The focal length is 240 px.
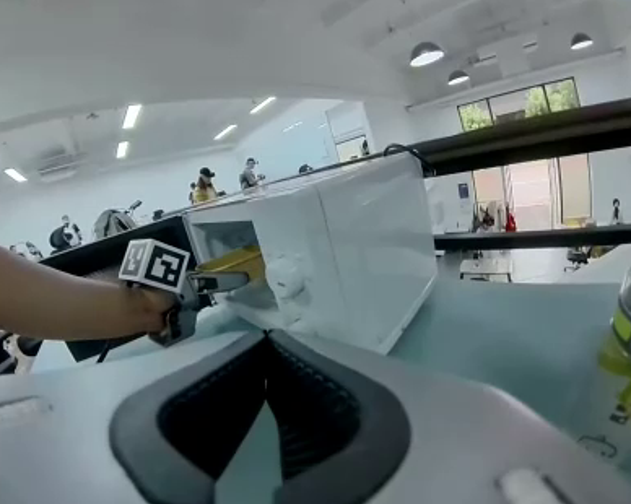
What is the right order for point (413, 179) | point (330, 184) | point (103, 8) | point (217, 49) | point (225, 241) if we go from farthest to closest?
point (217, 49)
point (103, 8)
point (225, 241)
point (413, 179)
point (330, 184)

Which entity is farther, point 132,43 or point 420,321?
point 132,43

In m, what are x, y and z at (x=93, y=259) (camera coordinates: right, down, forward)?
(-0.467, 0.034, 0.401)

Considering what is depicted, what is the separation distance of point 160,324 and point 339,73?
4.921 meters

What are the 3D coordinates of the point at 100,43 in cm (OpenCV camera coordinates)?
(-199.5, -195.3, 124.7)

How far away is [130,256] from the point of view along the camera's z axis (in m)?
0.313

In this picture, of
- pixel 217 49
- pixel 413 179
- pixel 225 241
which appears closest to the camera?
pixel 413 179

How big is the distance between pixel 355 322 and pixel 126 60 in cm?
293.1

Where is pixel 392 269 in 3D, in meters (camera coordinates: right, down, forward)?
(0.104, 0.024, 0.338)

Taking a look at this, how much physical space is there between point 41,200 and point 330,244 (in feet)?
24.055

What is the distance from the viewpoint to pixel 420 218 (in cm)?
41.2

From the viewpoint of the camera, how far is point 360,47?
429.1 centimetres

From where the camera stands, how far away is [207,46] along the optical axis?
2101mm

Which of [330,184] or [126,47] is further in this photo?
[126,47]

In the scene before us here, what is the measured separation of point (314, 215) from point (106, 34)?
3.013m

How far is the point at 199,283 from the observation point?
1.184 feet

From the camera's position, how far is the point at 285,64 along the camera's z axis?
9.780ft

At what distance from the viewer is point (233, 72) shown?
2.429 m

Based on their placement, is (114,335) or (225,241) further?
(225,241)

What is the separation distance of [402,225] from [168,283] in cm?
35.0

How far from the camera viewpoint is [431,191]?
23.989 ft

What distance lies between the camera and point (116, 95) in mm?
1529

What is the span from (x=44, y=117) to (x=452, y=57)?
7919 mm
